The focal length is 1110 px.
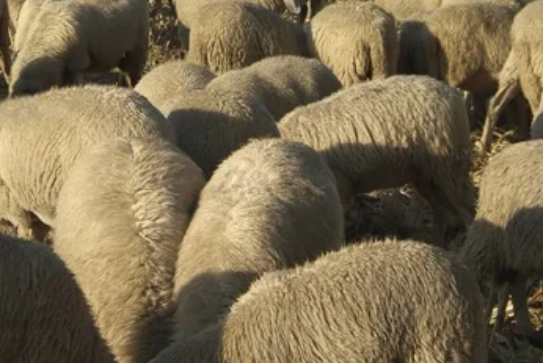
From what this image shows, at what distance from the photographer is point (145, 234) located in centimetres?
555

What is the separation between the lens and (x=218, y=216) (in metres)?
5.57

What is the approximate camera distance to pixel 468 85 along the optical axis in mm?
11056

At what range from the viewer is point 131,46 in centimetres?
1193

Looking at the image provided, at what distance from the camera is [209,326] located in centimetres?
491

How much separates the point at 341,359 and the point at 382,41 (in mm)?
5847

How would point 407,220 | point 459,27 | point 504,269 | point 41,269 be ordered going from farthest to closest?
1. point 459,27
2. point 407,220
3. point 504,269
4. point 41,269

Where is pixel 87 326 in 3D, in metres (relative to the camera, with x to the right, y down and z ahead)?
(-0.77, 0.60, 4.57)

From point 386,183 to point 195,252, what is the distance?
2544mm

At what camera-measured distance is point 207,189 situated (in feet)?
19.5

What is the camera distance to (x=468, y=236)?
258 inches

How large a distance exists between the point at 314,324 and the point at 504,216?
6.67ft

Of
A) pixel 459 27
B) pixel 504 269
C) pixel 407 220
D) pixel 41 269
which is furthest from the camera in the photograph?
pixel 459 27

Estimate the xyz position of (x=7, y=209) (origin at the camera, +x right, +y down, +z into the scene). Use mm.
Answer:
(-1685, 180, 6990)

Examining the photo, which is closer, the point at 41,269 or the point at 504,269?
the point at 41,269

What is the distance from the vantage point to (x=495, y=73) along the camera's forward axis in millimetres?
10908

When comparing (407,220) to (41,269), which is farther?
(407,220)

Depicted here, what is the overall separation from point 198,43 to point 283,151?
450 centimetres

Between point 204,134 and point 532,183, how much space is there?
2.12 m

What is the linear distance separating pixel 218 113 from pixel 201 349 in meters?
2.79

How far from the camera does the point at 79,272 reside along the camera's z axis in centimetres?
553

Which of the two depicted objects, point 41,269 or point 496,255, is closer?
point 41,269

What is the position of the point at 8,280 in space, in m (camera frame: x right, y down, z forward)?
(-1.02, 0.38, 4.25)
